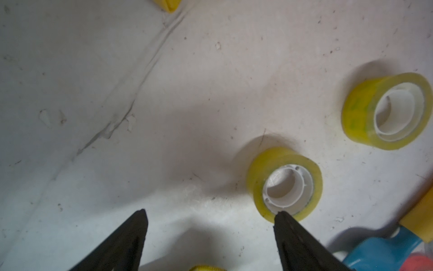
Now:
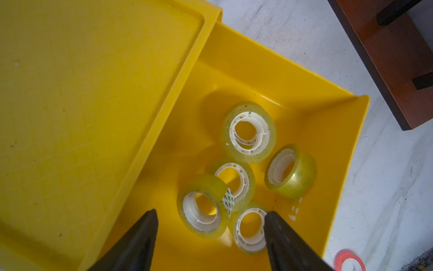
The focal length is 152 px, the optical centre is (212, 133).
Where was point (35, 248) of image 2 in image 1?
out of view
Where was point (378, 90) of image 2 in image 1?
out of view
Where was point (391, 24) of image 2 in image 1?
out of view
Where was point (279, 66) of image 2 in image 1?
out of view
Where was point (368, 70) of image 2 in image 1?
out of view
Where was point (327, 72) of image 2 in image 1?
out of view
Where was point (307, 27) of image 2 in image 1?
out of view
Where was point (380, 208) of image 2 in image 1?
out of view
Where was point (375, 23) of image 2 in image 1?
out of view
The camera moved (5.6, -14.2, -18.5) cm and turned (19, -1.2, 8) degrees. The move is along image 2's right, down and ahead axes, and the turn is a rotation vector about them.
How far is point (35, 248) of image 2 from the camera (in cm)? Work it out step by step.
Same point in image 1: out of view, so can't triangulate
Depth ≈ 8.1 cm
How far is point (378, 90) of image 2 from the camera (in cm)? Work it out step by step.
Same point in image 1: out of view, so can't triangulate
Depth ≈ 35.1 cm
